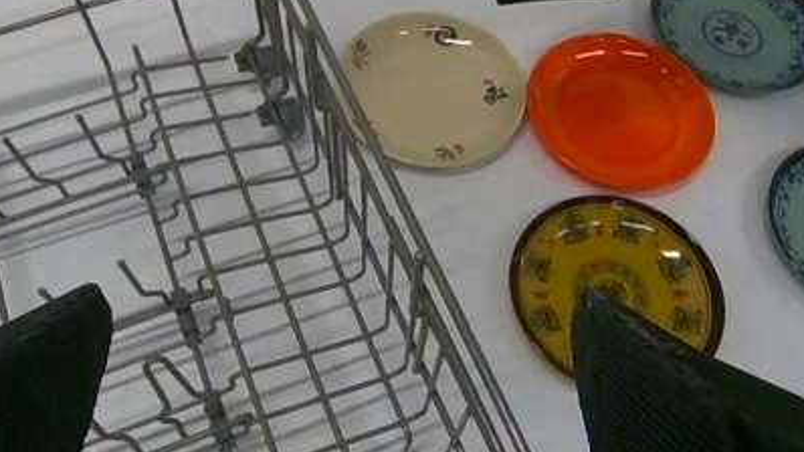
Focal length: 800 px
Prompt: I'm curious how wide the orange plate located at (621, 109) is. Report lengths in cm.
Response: ~15.1 cm

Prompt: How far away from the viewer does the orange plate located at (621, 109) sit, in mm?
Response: ~639 mm

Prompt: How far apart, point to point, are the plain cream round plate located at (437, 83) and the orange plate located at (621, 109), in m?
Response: ~0.149 m

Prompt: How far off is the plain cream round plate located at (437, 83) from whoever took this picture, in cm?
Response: ~64.6 cm

